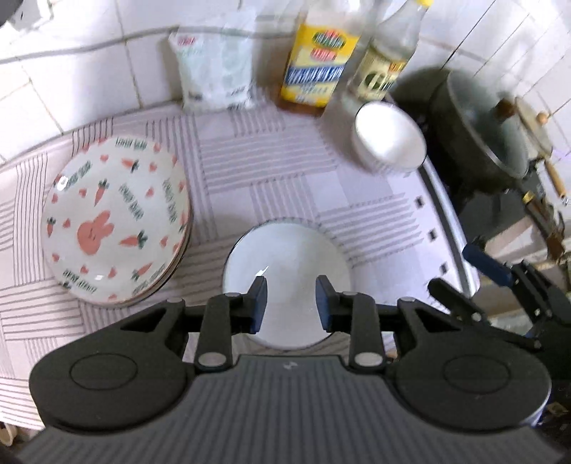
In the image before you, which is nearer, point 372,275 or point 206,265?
point 206,265

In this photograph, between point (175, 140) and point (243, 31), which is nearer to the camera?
point (243, 31)

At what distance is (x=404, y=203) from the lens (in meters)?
0.387

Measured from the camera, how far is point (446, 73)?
0.485 m

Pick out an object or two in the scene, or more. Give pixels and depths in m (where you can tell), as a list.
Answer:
- white black-rimmed bowl (286, 257)
- rabbit-and-carrot plate (114, 221): 0.263 m

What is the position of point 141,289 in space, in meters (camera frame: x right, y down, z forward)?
(-0.146, 0.066, 0.227)

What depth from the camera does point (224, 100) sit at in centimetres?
33.0

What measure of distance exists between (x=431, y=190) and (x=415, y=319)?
399 mm

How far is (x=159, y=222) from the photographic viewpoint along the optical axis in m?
0.274

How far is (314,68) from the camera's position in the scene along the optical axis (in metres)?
0.305

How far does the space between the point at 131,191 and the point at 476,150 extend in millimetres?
519

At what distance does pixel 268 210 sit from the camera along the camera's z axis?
33.4cm

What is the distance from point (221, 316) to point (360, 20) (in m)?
0.338

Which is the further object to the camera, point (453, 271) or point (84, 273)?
point (453, 271)

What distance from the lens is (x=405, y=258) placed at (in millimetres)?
357

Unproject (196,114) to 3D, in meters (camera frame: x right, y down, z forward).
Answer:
(-0.140, -0.159, 0.355)

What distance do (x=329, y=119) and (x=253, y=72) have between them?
14.4cm

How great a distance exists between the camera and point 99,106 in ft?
0.976
